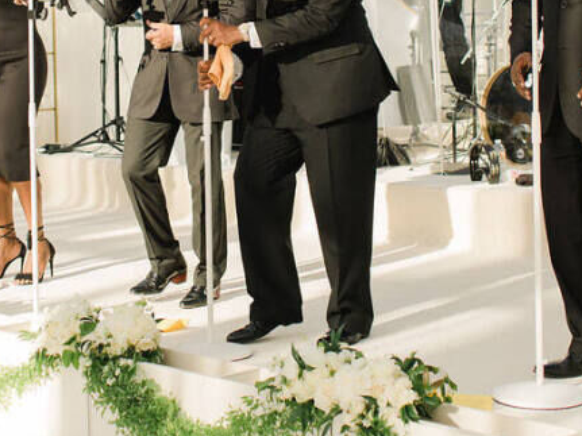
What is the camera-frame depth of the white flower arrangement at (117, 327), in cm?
406.6
